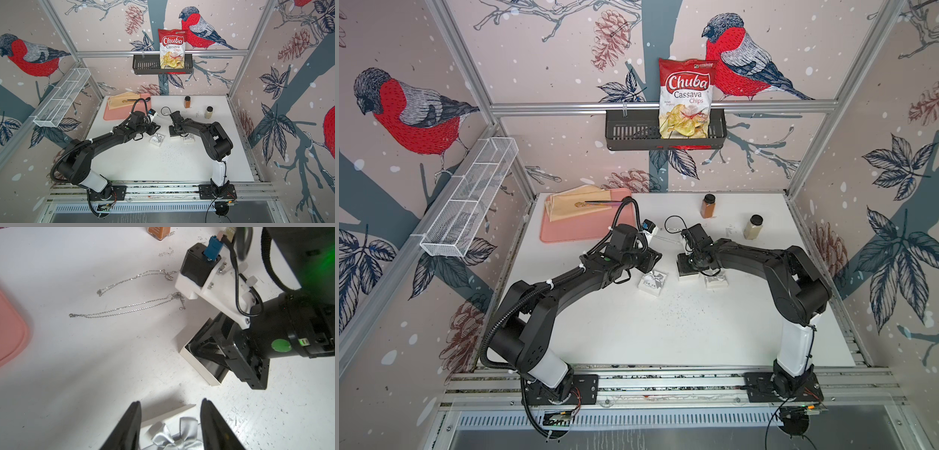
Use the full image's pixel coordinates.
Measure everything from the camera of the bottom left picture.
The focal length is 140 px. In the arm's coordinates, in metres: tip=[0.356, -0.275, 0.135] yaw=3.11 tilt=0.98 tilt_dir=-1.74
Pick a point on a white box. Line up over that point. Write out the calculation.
White box: at (199, 368)
Spot straight below the gripper: (153, 407)
Gap right in the image ~ 0.068 m
Gap up in the image ~ 0.050 m
Image right, in the arm's axes = (cos(yaw), sin(yaw)) = (cos(3.11), sin(3.11)) = (-1.000, 0.032)
Image up, in the arm's axes = (-sin(yaw), cos(yaw)) = (-0.032, -1.000)
Move = gap right * image right + gap up * image up = 0.068 * (-1.000, 0.032) + 0.050 * (-0.032, -1.000) = (-0.070, -0.048) m
Goal = tip + move = (0.356, -0.275) + (-0.070, -0.048) = (0.286, -0.323) m
Distance to move = sqrt((-0.070)**2 + (-0.048)**2) = 0.085 m
Lined up already (within 0.02 m)? 0.085 >= 0.02, so no
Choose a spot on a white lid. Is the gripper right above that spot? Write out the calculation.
White lid: at (175, 442)
Spot straight below the gripper: (153, 407)
Gap right in the image ~ 0.021 m
Gap up in the image ~ -0.030 m
Image right, in the arm's axes = (cos(yaw), sin(yaw)) = (cos(3.11), sin(3.11)) = (-1.000, 0.032)
Image up, in the arm's axes = (-sin(yaw), cos(yaw)) = (-0.032, -1.000)
Move = gap right * image right + gap up * image up = 0.021 * (-1.000, 0.032) + (-0.030) * (-0.032, -1.000) = (-0.020, 0.031) m
Goal = tip + move = (0.356, -0.275) + (-0.020, 0.031) = (0.336, -0.244) m
Distance to move = sqrt((-0.020)**2 + 0.031**2) = 0.037 m
Lined up (within 0.02 m)? 0.037 >= 0.02, so no
